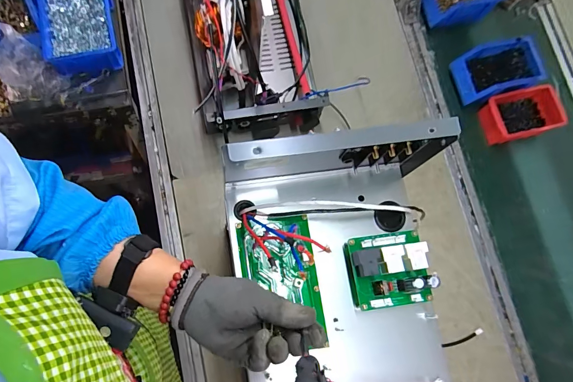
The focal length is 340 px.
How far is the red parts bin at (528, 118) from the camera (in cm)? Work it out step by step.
Edge pixels: (480, 125), (562, 103)
Actual span ≈ 18.6 cm
Apparent span = √((562 - 480)² + (125 - 103)²) = 85 px
Depth = focal length × actual span / apparent span = 340 × 18.6 / 85 = 74.4 cm
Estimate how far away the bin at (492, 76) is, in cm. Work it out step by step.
Edge pixels: (453, 84), (539, 55)
Actual span ≈ 20.1 cm
Apparent span = √((539 - 453)² + (84 - 55)²) = 91 px
Depth = focal length × actual span / apparent span = 340 × 20.1 / 91 = 75.1 cm
